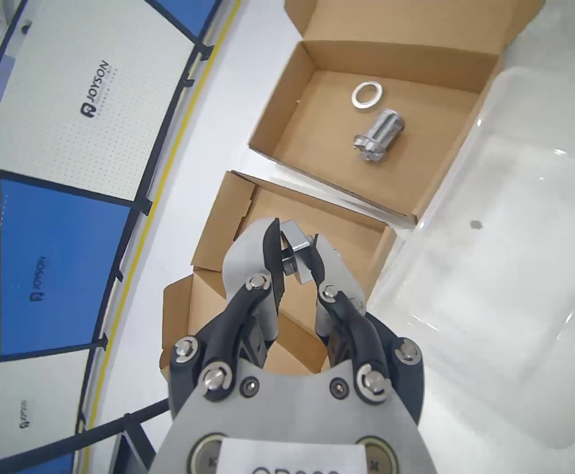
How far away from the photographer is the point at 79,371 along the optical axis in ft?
5.48

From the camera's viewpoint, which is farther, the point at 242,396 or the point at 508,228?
the point at 508,228

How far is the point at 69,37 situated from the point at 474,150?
6.336 ft

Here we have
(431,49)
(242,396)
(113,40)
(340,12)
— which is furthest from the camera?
(113,40)

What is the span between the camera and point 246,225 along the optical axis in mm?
445

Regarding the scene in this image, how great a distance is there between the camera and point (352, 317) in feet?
0.26

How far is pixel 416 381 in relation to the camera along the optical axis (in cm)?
6.5

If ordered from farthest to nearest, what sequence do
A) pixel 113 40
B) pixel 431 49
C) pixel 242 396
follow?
1. pixel 113 40
2. pixel 431 49
3. pixel 242 396

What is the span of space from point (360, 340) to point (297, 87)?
46.6cm

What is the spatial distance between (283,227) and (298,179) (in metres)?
0.29

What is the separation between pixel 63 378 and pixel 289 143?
254.2cm

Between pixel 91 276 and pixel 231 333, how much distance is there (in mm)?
2099

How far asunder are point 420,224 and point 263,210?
0.27 metres

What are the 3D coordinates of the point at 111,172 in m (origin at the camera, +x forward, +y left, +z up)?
(1.444, 1.219, 0.464)

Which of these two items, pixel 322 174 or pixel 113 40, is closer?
pixel 322 174

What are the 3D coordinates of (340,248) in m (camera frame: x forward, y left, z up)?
(0.340, -0.087, -0.016)

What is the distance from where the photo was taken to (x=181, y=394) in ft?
0.21

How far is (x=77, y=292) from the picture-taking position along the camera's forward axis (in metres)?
1.52

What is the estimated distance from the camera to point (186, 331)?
476 mm

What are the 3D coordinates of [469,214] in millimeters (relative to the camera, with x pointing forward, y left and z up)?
(261, -232, 30)

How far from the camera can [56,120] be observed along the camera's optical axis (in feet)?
3.73

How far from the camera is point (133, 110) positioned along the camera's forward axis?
4.678 feet

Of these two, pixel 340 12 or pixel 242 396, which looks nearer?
pixel 242 396
